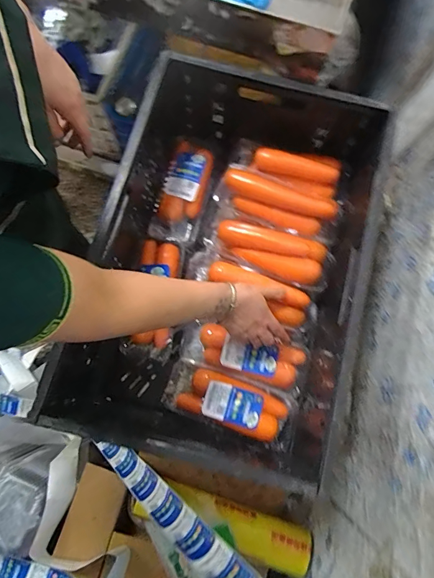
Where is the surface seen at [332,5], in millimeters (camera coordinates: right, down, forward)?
(176, -432, 583)

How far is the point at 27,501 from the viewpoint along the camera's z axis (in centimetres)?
85.0

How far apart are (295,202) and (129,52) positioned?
31.22 inches

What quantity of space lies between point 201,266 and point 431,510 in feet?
1.620

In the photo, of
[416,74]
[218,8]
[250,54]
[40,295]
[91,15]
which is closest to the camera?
[40,295]

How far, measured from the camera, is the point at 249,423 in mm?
652

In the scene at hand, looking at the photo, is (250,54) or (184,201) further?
(184,201)

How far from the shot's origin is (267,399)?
0.685m

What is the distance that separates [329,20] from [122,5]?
1.106 feet

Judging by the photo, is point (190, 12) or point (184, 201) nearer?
point (190, 12)

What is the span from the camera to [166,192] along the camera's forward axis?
756 millimetres

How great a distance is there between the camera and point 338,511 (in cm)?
71.0

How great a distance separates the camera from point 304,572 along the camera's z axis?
30.34 inches

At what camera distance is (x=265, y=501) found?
81.2 centimetres

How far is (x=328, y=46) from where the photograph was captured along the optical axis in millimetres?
565

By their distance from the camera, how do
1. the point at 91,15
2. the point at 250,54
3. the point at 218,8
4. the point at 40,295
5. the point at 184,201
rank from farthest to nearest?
the point at 91,15, the point at 184,201, the point at 250,54, the point at 218,8, the point at 40,295

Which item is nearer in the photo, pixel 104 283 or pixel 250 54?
pixel 104 283

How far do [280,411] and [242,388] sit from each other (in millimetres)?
79

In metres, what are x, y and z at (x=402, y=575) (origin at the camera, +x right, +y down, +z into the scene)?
(0.232, 0.358, 0.478)

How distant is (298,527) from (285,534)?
0.036m

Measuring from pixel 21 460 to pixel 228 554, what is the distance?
0.648 meters

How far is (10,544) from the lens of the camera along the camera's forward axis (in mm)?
834

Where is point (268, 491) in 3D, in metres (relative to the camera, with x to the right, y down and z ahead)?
(0.110, 0.434, 0.819)
